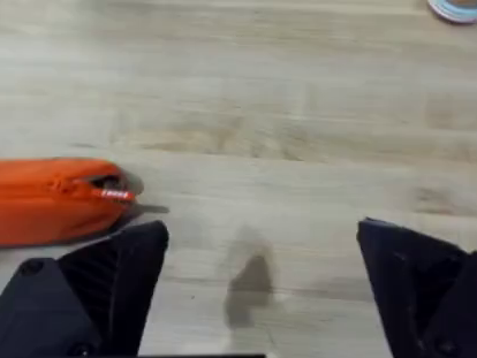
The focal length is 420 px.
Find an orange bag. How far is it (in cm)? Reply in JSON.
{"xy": [51, 200], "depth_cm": 35.2}
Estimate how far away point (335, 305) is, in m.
0.401
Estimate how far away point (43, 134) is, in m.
0.460
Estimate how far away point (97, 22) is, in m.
0.492
